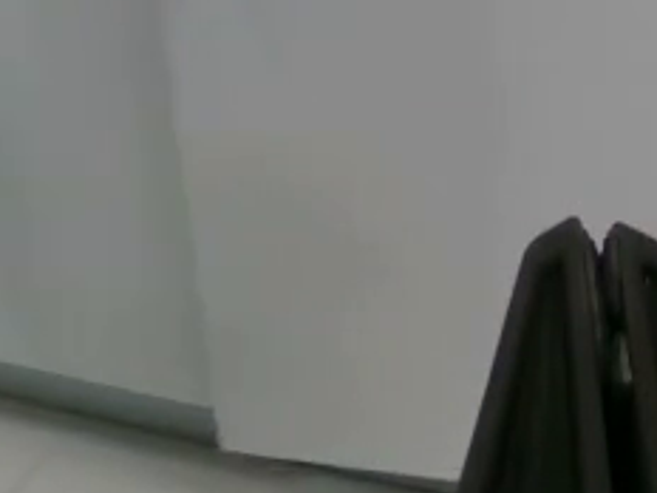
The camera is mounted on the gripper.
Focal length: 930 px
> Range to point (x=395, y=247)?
It's 28.0 in away.
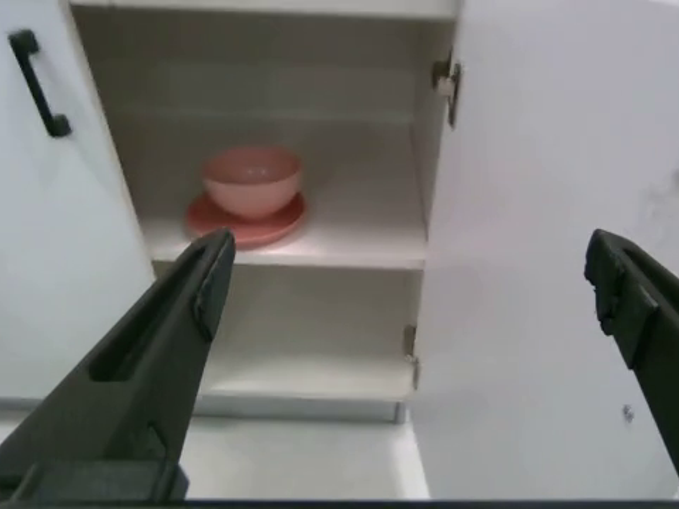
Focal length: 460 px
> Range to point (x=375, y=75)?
It's 36.9 in away.
